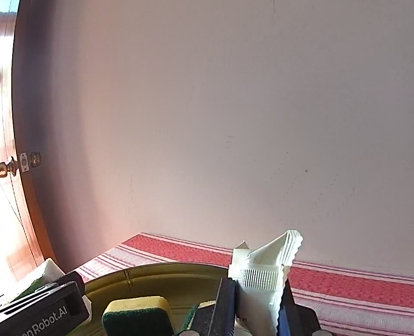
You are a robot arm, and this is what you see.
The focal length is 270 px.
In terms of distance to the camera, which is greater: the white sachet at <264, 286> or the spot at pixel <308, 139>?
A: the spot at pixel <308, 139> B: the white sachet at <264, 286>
A
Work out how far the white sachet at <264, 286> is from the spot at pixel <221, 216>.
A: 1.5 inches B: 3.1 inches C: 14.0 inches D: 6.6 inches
C
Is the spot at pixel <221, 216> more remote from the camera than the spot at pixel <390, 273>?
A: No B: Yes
B
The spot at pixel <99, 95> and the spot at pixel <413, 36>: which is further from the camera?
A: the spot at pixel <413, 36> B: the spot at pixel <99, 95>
B
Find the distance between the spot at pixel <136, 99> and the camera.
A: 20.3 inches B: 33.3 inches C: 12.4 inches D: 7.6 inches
A
